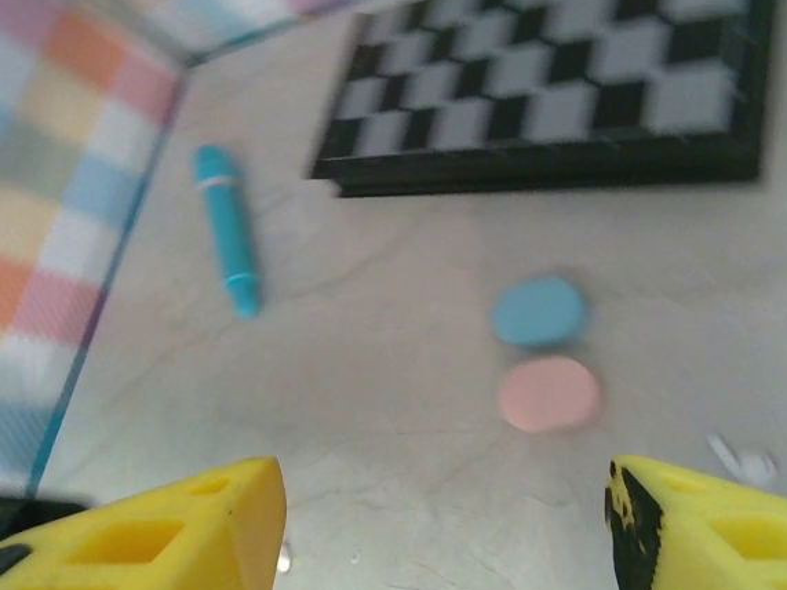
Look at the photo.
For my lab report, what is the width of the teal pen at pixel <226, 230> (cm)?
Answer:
3.7 centimeters
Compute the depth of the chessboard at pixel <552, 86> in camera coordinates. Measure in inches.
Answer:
14.6 inches
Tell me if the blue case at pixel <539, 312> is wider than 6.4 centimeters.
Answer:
No
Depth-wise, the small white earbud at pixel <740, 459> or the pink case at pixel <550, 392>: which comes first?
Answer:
The small white earbud
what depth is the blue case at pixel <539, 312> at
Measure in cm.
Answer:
33.8 centimeters
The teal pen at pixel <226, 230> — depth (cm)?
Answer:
55.9 centimeters
